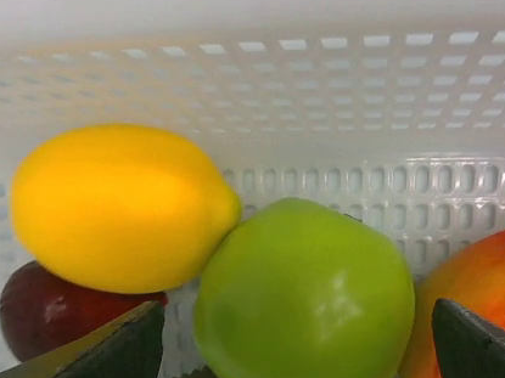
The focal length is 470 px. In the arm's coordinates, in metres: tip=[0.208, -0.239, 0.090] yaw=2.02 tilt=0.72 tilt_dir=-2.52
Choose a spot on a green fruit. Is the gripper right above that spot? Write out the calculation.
Green fruit: pixel (306, 303)
Going straight down, the gripper lands at: (294, 309)
Offset right in the image ≈ 0.004 m
Offset up in the image ≈ 0.003 m
Image right, in the arm's axes = (cos(yaw), sin(yaw)) = (cos(2.02), sin(2.02)) = (-0.434, 0.901)
Image up, in the arm's axes = (-sin(yaw), cos(yaw)) = (-0.901, -0.434)
Move = offset right * image right + offset up * image up = 0.004 * (-0.434, 0.901) + 0.003 * (-0.901, -0.434) = (-0.004, 0.002) m
Goal = tip + move = (0.208, -0.239) + (-0.004, 0.002) = (0.204, -0.237) m
Length of the move = sqrt((-0.004)^2 + 0.002^2) = 0.004 m
Lined up (within 0.02 m)? 0.004 < 0.02, so yes
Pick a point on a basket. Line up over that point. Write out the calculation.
Basket: pixel (397, 84)
Going straight down, the gripper lands at: (294, 309)
Offset right in the image ≈ 0.031 m
Offset up in the image ≈ 0.069 m
Image right, in the arm's axes = (cos(yaw), sin(yaw)) = (cos(2.02), sin(2.02)) = (-0.434, 0.901)
Image up, in the arm's axes = (-sin(yaw), cos(yaw)) = (-0.901, -0.434)
Move = offset right * image right + offset up * image up = 0.031 * (-0.434, 0.901) + 0.069 * (-0.901, -0.434) = (-0.076, -0.002) m
Goal = tip + move = (0.208, -0.239) + (-0.076, -0.002) = (0.132, -0.241) m
Length of the move = sqrt((-0.076)^2 + (-0.002)^2) = 0.076 m
Already lined up (within 0.02 m)? 0.076 >= 0.02, so no
